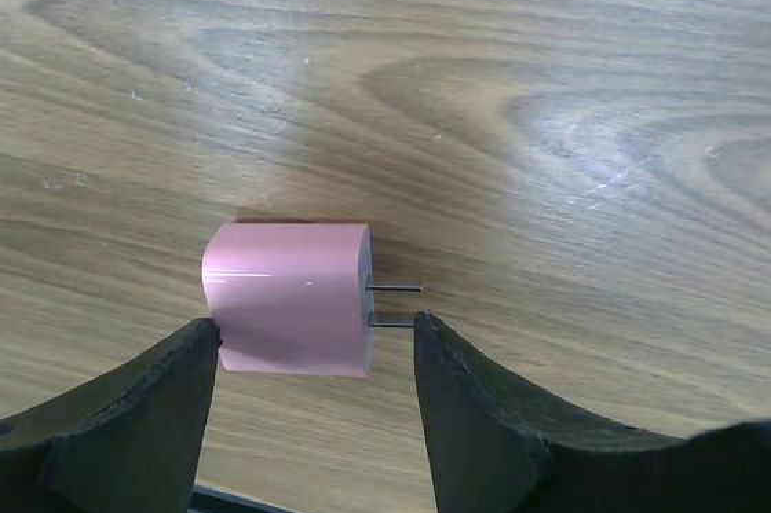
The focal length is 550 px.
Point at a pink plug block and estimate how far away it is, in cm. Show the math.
Position in the image: (289, 296)
Edges: (287, 223), (287, 373)
Span in the image = 373 − 223 = 150 px
True span ≈ 4.2 cm
Depth = focal length × true span / span in the image = 550 × 4.2 / 150 = 15.4 cm
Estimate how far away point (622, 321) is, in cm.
16.4
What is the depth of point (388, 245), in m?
0.162
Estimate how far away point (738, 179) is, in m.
0.138
